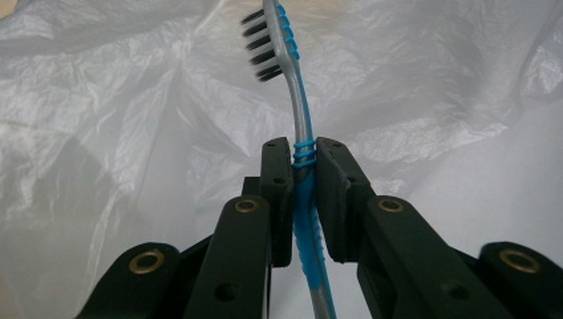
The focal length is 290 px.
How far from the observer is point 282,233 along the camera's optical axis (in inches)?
3.14

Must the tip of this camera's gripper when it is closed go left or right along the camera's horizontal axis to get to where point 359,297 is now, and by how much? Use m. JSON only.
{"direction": "right", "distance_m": 0.035}

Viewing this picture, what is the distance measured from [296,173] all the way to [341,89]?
124mm

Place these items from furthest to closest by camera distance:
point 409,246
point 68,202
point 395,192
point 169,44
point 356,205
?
point 169,44 > point 68,202 > point 395,192 > point 356,205 > point 409,246

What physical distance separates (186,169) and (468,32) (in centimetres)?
22.9

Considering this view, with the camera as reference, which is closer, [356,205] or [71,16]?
[356,205]

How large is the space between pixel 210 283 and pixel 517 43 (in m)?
0.26

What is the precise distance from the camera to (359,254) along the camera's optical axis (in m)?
0.08

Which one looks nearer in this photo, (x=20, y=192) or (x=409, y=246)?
(x=409, y=246)

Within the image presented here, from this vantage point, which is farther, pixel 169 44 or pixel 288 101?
pixel 169 44

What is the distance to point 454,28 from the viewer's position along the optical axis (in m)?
0.21

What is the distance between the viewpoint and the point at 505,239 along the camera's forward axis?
16.7 centimetres

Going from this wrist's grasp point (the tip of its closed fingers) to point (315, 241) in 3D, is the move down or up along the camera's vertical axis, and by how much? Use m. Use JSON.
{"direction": "down", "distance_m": 0.026}

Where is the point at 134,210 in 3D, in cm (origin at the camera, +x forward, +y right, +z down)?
(19.5, -10.0, 3.5)

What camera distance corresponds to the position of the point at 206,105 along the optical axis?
8.37 inches

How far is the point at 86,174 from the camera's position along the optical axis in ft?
0.68

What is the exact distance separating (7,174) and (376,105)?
275 mm

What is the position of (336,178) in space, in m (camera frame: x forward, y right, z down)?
(0.085, 0.016, 0.006)

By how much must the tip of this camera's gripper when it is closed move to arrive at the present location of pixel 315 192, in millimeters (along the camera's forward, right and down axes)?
(-10, 2, 9)

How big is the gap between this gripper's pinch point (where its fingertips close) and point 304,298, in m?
0.10

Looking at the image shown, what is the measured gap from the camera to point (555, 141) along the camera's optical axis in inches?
7.16

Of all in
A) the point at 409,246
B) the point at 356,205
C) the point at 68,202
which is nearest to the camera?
the point at 409,246

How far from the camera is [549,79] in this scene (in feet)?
0.64

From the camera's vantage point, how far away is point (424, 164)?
184 millimetres

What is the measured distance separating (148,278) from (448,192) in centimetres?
17.8

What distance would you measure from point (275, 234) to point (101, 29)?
0.864ft

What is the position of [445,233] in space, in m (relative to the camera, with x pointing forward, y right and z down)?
(0.171, 0.098, 0.044)
